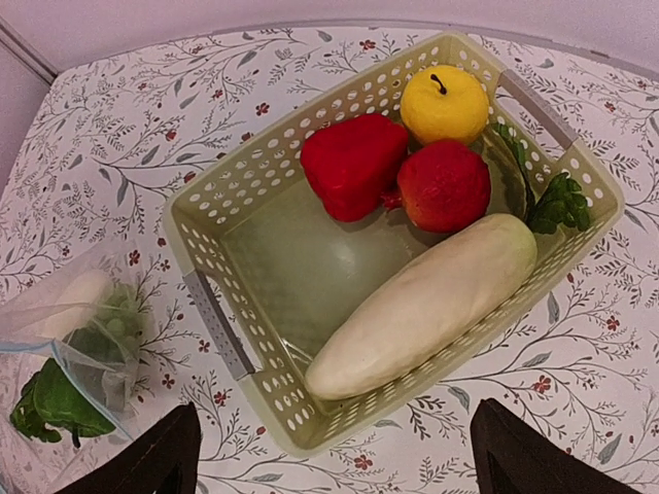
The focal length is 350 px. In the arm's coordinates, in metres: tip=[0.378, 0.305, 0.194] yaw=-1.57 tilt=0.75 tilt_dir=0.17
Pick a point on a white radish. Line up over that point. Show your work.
White radish: at (463, 277)
Going straight down, the gripper lands at: (367, 382)
Offset right in the image: about 0.066 m
Offset up in the image: about 0.064 m
Image right, in the arm's axes = (cos(yaw), sin(yaw)) = (cos(-1.57), sin(-1.57)) = (0.001, -1.000)
Image up, in the arm's axes = (-sin(yaw), cos(yaw)) = (1.000, 0.001)
Move = offset right * image right + offset up * image up = 0.066 * (0.001, -1.000) + 0.064 * (1.000, 0.001) = (0.064, -0.066) m
New position = tip + move = (0.378, 0.305) + (0.064, -0.066) = (0.442, 0.239) m
Distance to move = sqrt(0.064^2 + (-0.066)^2) = 0.092 m
Already lined up (within 0.02 m)? 0.092 >= 0.02, so no
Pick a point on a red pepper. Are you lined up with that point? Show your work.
Red pepper: at (351, 160)
Going straight down, the gripper lands at: (367, 382)
Offset right in the image: about -0.004 m
Offset up in the image: about 0.154 m
Image right, in the arm's axes = (cos(yaw), sin(yaw)) = (cos(-1.57), sin(-1.57)) = (0.001, -1.000)
Image up, in the arm's axes = (-sin(yaw), cos(yaw)) = (1.000, 0.001)
Move = offset right * image right + offset up * image up = -0.004 * (0.001, -1.000) + 0.154 * (1.000, 0.001) = (0.154, 0.004) m
New position = tip + move = (0.378, 0.305) + (0.154, 0.004) = (0.532, 0.309) m
Distance to move = sqrt(0.154^2 + 0.004^2) = 0.154 m
Lined up (within 0.02 m)? 0.154 >= 0.02, so no
